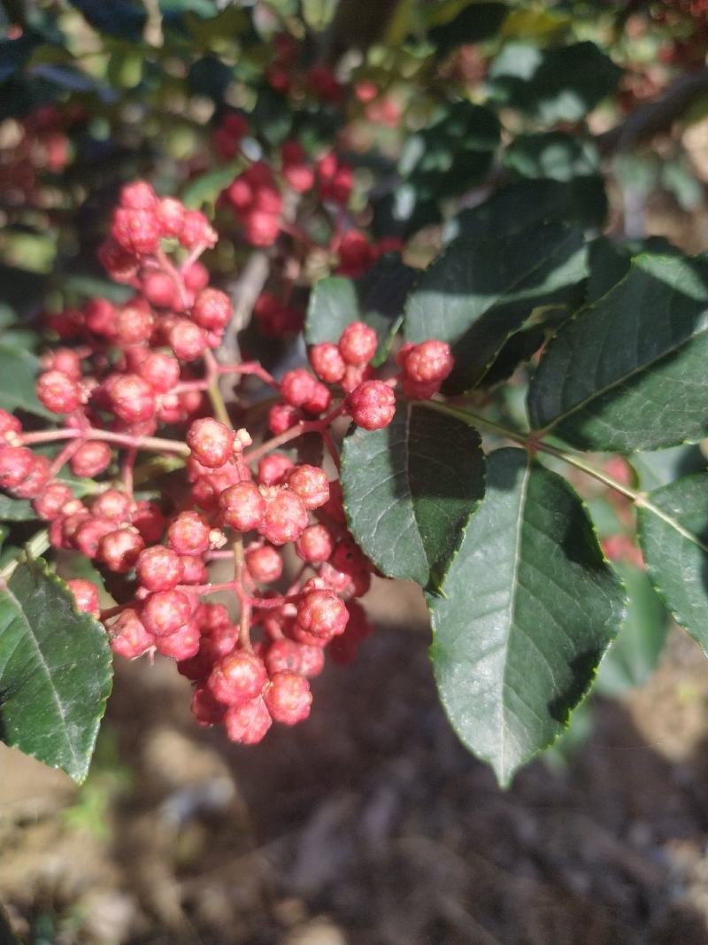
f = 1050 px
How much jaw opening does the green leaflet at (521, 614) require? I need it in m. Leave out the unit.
0.022
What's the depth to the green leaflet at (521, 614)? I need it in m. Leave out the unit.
0.118
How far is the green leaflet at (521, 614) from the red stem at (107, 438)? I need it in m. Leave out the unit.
0.053
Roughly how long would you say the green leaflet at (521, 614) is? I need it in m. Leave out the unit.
0.036
